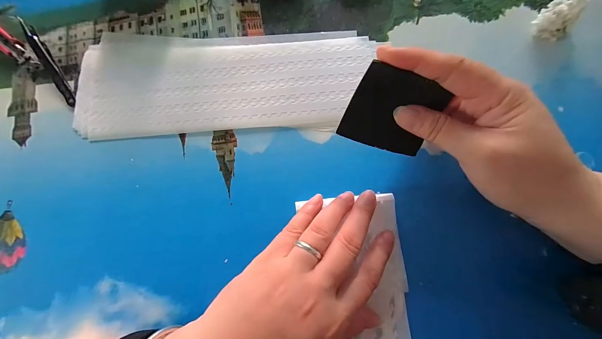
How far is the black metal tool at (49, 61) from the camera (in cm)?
25.2
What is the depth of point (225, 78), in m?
0.237
